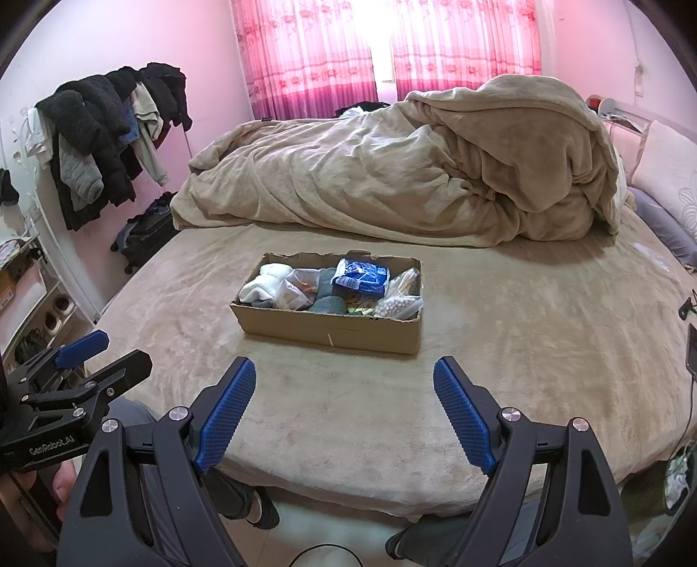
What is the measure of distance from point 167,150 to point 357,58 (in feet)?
6.44

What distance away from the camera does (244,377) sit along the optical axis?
102 millimetres

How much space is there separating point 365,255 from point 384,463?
285 mm

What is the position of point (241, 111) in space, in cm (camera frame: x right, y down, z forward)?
(-113.7, -191.9, 235.1)

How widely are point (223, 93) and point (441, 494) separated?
10.279 ft

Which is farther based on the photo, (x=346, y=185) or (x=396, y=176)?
(x=346, y=185)

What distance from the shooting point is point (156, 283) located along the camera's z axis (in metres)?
0.54

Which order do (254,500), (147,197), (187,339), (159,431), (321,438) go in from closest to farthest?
(159,431) → (321,438) → (187,339) → (254,500) → (147,197)

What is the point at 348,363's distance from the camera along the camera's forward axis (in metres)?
0.34

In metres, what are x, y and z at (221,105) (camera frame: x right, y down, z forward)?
(-1.230, -1.802, 2.028)

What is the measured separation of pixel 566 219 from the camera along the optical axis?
456 mm

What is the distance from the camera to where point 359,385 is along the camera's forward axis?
0.32 m

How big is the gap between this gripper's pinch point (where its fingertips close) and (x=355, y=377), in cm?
21.4

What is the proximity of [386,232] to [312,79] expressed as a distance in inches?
103.51

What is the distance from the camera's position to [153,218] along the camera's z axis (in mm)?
1348

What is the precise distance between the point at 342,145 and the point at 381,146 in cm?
11.5

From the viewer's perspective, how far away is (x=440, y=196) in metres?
0.48

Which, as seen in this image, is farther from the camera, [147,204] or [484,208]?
[147,204]

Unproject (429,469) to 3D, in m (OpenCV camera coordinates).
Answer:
(0.094, 0.202, 0.234)

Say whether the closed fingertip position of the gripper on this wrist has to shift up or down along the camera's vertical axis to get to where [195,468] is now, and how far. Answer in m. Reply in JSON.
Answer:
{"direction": "down", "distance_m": 0.016}

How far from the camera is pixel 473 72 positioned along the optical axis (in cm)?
176.9

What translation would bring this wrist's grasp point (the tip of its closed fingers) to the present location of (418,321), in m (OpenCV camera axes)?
(0.083, 0.004, 0.163)

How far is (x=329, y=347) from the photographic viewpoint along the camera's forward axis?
1.180ft

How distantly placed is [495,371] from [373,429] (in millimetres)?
175

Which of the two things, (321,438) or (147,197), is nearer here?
(321,438)

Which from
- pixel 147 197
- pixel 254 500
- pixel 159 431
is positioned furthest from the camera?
pixel 147 197

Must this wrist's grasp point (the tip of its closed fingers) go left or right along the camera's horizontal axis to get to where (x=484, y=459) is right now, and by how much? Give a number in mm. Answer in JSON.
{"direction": "right", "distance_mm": 42}
